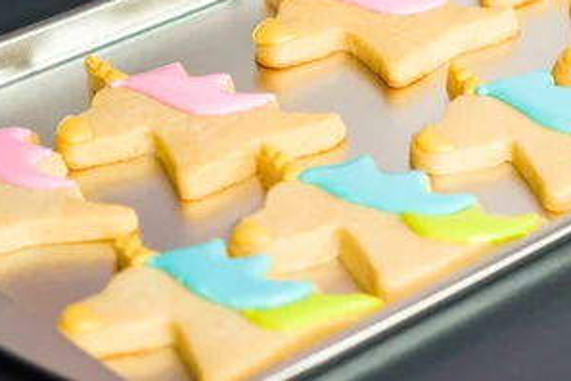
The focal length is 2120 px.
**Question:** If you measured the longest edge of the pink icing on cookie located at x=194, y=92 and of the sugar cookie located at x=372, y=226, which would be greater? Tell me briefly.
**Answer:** The sugar cookie, I'd say.

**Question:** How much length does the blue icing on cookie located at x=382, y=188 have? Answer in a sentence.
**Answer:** That's around 6.0 cm.

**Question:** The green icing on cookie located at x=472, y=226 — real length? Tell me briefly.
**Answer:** Roughly 4.6 cm.

